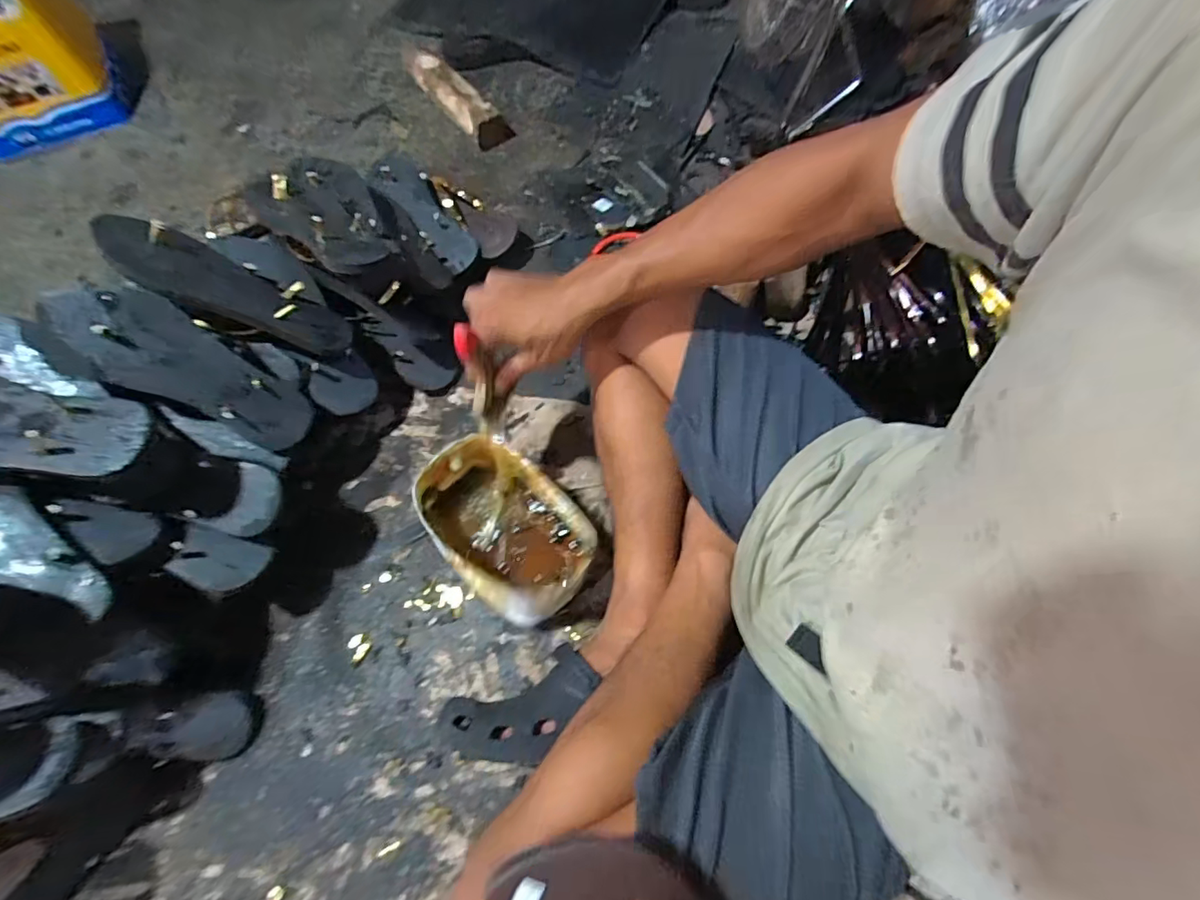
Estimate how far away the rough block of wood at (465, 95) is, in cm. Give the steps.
Opposite edges: (409, 48), (502, 144)
True size ≈ 23.5 cm
Size in the image = √((502 − 409)² + (144 − 48)²) = 134 px
Focal length ≈ 520 px
Depth = focal length × true size / size in the image = 520 × 23.5 / 134 = 91.2 cm
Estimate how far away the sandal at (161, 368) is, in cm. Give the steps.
Opposite edges: (42, 296), (310, 429)
True size ≈ 29.6 cm
Size in the image = √((310 − 42)² + (429 − 296)²) = 299 px
Depth = focal length × true size / size in the image = 520 × 29.6 / 299 = 51.5 cm
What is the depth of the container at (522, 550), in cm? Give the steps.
Opposite edges: (431, 458), (572, 599)
True size ≈ 22.3 cm
Size in the image = √((572 − 431)² + (599 − 458)²) = 199 px
Depth = focal length × true size / size in the image = 520 × 22.3 / 199 = 58.3 cm
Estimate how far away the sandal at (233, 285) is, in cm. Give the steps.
Opposite edges: (89, 222), (351, 347)
True size ≈ 31.0 cm
Size in the image = √((351 − 89)² + (347 − 222)²) = 290 px
Depth = focal length × true size / size in the image = 520 × 31.0 / 290 = 55.6 cm
